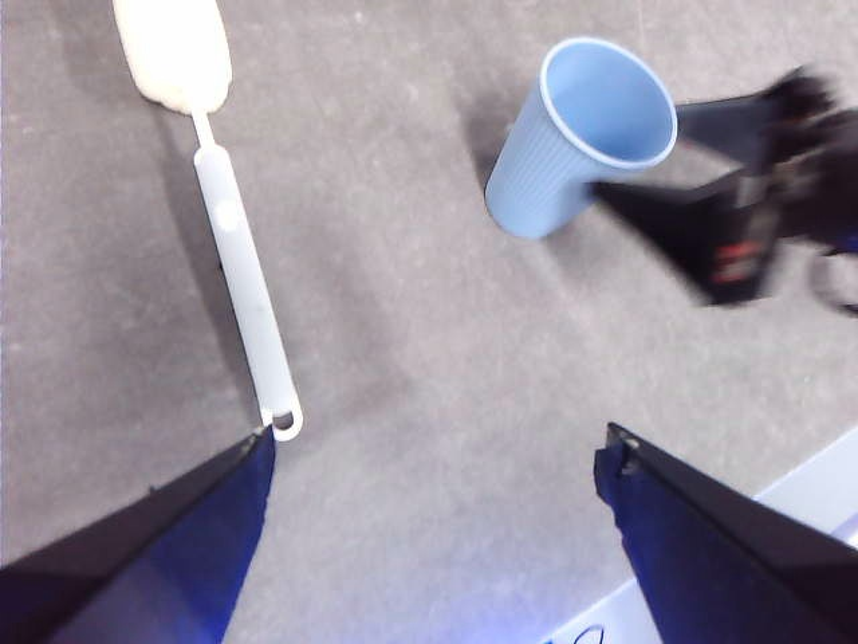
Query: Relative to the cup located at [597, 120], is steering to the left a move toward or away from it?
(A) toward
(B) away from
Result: B
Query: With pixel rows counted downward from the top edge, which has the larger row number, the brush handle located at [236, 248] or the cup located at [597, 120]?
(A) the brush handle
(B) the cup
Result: A
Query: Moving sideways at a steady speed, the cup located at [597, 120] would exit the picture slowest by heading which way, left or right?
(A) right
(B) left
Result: B
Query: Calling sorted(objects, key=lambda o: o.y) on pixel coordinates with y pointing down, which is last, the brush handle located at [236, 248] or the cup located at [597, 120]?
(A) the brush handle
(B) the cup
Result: A
